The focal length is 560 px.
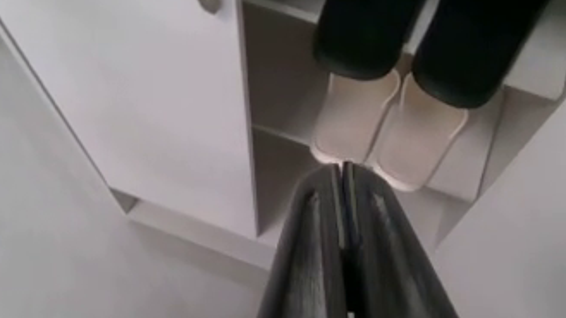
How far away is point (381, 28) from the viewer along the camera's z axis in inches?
18.97

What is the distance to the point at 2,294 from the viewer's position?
0.898 m

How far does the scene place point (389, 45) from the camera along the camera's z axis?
48.1cm

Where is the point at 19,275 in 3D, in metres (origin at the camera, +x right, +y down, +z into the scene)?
(-0.427, 0.191, 0.911)

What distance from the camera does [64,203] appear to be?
0.964 metres

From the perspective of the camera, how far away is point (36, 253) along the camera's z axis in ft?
3.044

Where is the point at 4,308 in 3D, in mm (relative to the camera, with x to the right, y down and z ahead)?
(-444, 239, 888)

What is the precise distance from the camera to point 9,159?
3.301 feet

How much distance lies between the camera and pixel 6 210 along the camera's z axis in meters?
0.965

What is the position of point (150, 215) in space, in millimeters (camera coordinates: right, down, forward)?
(-221, 96, 946)

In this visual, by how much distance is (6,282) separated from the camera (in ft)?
2.976

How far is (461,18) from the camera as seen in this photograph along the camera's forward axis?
0.474m
